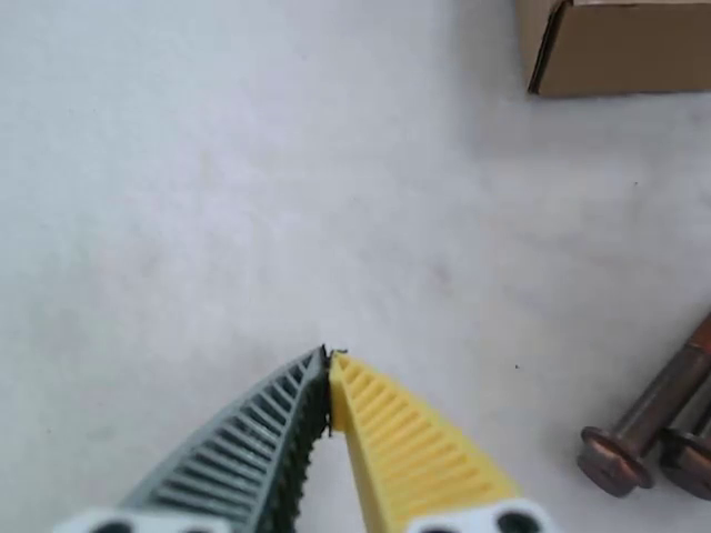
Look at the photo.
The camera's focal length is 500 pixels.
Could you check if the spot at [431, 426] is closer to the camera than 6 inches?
Yes
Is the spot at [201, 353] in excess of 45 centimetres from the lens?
No
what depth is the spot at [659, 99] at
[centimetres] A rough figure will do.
Roughly 19 centimetres
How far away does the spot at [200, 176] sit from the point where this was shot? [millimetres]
Roughly 213 millimetres
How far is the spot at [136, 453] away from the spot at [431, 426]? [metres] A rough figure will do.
Roughly 0.12 metres
